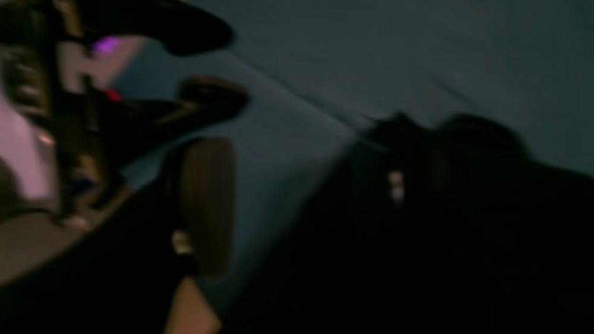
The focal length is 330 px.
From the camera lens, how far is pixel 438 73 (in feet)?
0.810

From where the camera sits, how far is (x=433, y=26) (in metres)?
0.267

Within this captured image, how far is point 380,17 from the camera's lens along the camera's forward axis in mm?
295

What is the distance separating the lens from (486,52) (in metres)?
0.238

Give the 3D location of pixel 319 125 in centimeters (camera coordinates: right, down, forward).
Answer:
(1.8, -3.3, 27.0)

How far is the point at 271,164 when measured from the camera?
0.886ft

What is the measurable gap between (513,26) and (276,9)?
0.751 feet

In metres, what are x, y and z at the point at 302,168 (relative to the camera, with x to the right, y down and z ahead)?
(0.004, 0.001, 0.256)

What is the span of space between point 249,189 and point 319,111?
8.7cm

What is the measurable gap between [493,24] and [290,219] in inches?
8.13

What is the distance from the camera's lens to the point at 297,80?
0.302 m

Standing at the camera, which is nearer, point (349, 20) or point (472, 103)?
point (472, 103)

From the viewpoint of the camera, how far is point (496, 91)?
222 mm

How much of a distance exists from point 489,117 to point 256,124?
18.1 cm

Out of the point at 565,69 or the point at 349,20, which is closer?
the point at 565,69

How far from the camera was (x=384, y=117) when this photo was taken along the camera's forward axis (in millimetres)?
249

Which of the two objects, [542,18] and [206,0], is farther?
[206,0]

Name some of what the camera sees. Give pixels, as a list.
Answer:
- dark T-shirt (476, 246)
